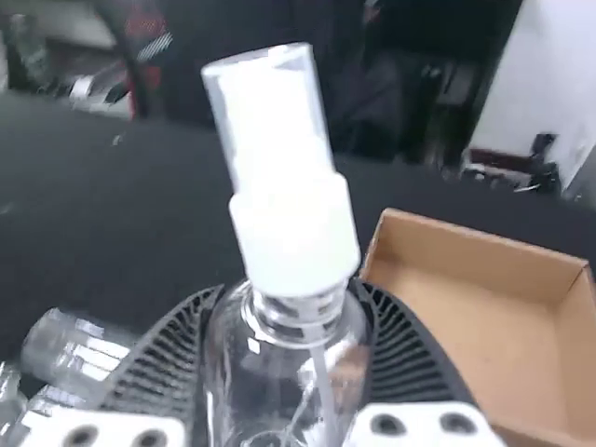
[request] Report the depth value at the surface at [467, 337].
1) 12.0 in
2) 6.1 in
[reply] 1
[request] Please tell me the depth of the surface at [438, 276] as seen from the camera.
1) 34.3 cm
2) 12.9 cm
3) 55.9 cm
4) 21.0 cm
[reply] 1
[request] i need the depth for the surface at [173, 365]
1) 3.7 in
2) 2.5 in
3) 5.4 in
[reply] 1
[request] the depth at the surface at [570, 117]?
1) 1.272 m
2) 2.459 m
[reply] 1
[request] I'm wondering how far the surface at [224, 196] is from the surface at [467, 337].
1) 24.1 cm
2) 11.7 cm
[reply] 1
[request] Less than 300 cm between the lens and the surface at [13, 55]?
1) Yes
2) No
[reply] 1
